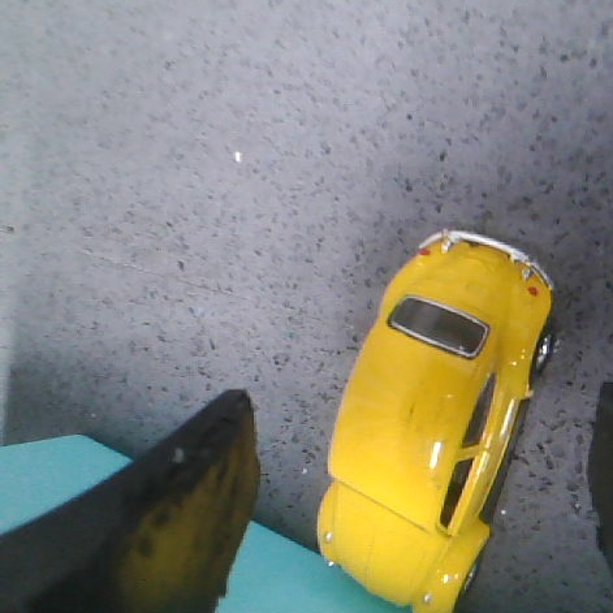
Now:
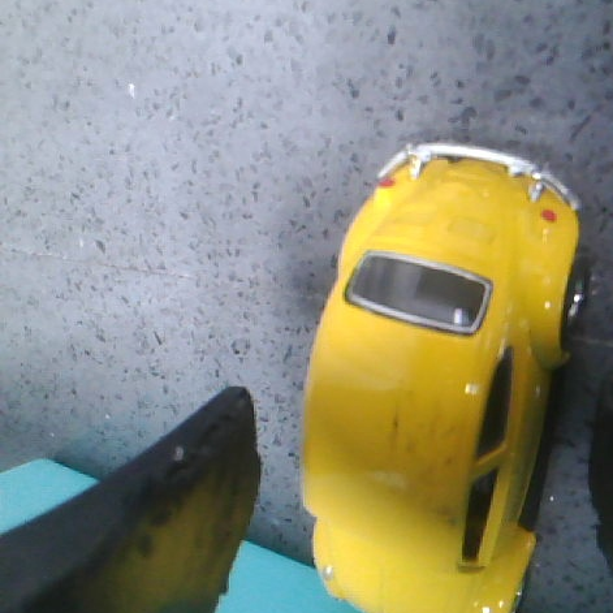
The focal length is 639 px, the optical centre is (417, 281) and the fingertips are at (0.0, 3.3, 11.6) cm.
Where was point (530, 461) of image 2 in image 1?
[495, 467]
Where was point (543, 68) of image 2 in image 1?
[542, 195]
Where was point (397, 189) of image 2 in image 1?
[431, 257]
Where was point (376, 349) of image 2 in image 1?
[405, 359]
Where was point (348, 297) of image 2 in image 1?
[389, 323]
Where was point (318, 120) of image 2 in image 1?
[378, 201]
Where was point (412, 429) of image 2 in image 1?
[422, 416]
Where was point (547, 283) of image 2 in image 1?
[525, 336]
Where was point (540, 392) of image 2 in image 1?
[510, 414]
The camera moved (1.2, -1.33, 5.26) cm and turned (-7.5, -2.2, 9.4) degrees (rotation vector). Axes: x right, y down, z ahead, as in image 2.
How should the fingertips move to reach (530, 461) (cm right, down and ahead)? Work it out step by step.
In image 1: (495, 467)
Lens distortion: small
Without the rotation = (495, 467) rotated by (7.5, 2.2, -9.4) degrees = (540, 364)
Disparity in y = 364 − 461 = -97 px
Pixels from centre = 364 − 281 = 83 px
Depth = (focal length × move down − pixels from centre × move ahead) / disparity = (639 × (-1.33) − 83 × 5.26) / (-97) = (-849.87 − 436.58) / (-97) = -1286.45 / (-97) = 13.3 cm
Right of the camera = (x − centre x) × depth / focal length = (530 − 417) × 13.3 / 639 = 2.4 cm
Down from the camera = (y − centre y) × depth / focal length = (461 − 281) × 13.3 / 639 = 3.7 cm
Offset = (right, down, depth) − fingertips = (2.4, 3.7, 13.3) − (0.0, 3.3, 11.6) = (2.4, 0.4, 1.7) cm
Is that point where the fingertips would close? maybe
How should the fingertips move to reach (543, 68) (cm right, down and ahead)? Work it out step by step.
In image 1: (542, 195)
Lens distortion: small, but the parallax is too slight for a reliable depth
Depth ≈ 12.2 cm
Right of the camera = (x − centre x) × depth / focal length = (543 − 417) × 12.2 / 639 = 2.4 cm
Down from the camera = (y − centre y) × depth / focal length = (68 − 281) × 12.2 / 639 = -4.1 cm
Offset = (right, down, depth) − fingertips = (2.4, -4.1, 12.2) − (0.0, 3.3, 11.6) = (2.4, -7.4, 0.6) cm
Is that point where the fingertips would close? no
